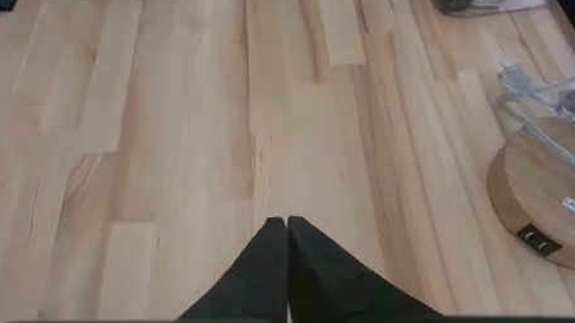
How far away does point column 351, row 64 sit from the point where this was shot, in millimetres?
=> 484 mm
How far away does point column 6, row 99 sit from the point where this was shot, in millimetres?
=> 443 mm
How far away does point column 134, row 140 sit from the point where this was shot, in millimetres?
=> 420 mm
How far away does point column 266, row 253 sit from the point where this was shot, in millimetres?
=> 81 mm
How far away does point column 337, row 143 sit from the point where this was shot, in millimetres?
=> 428 mm
